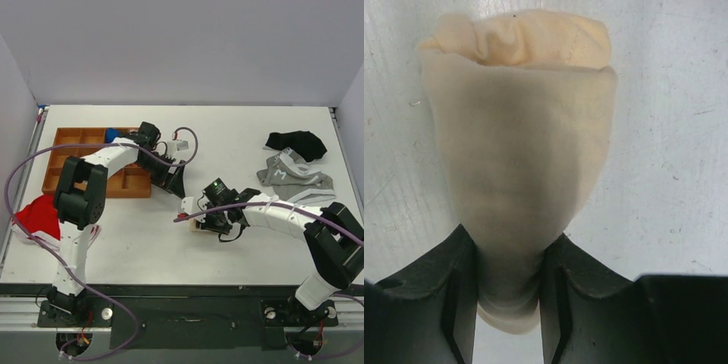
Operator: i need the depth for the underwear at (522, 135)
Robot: It's 9.2 cm away.
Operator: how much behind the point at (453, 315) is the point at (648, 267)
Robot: Looks like 14.1 cm.
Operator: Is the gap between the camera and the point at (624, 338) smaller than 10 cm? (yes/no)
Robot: yes
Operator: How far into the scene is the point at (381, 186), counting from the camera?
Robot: 13.5 cm, roughly.
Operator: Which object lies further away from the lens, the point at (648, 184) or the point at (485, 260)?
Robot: Farther: the point at (648, 184)
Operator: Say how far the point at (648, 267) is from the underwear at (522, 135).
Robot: roughly 15.2 cm
